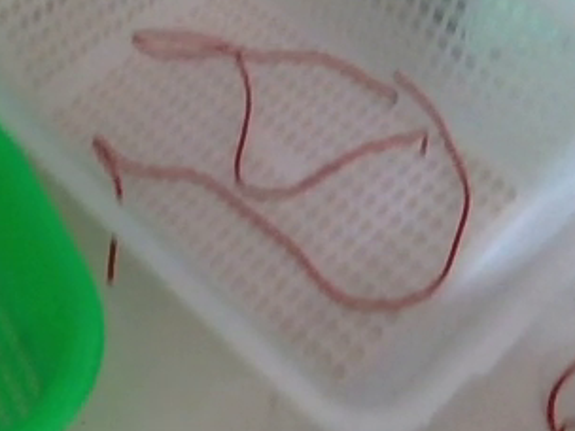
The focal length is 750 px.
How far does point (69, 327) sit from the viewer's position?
328mm

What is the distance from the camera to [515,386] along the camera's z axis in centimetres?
42.4

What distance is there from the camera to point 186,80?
1.645ft

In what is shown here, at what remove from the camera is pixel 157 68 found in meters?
0.505

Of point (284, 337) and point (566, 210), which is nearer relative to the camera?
point (566, 210)

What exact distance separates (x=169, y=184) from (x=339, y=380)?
15.8cm

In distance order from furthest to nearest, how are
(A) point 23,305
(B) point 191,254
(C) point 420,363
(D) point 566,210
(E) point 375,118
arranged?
(E) point 375,118 → (B) point 191,254 → (A) point 23,305 → (D) point 566,210 → (C) point 420,363

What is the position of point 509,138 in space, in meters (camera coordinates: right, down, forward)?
(0.133, -0.046, 0.475)

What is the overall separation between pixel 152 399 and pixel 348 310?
121 mm

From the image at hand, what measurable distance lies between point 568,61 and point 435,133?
3.63 inches

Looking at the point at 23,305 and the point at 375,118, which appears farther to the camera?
the point at 375,118

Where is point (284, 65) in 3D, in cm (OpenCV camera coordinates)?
(-0.3, -10.2, 51.3)

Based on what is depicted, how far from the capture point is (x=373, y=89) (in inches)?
19.93

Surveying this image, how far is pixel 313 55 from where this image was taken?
1.696ft

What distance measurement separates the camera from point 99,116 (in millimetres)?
484

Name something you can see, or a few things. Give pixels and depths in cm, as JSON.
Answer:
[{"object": "basket", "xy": [407, 405], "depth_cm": 30.9}]

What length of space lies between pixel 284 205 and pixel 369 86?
0.354ft

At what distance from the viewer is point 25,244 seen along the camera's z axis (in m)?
0.366
